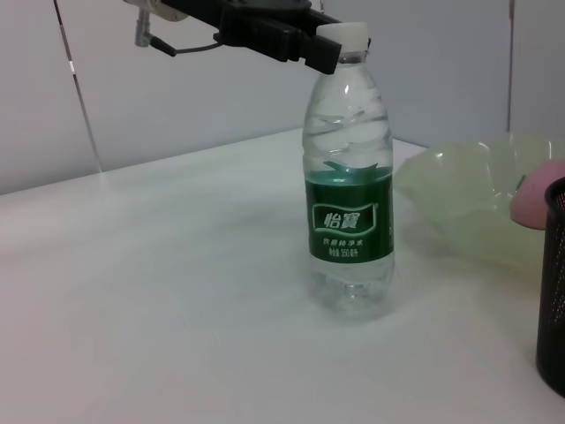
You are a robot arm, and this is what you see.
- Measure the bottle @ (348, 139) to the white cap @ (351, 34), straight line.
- I'd say 0.063 metres.
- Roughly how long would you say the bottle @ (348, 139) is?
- It comes to about 0.199 metres.
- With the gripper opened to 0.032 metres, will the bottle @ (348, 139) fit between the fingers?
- No
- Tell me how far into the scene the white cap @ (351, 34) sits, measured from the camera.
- 0.331 metres from the camera.
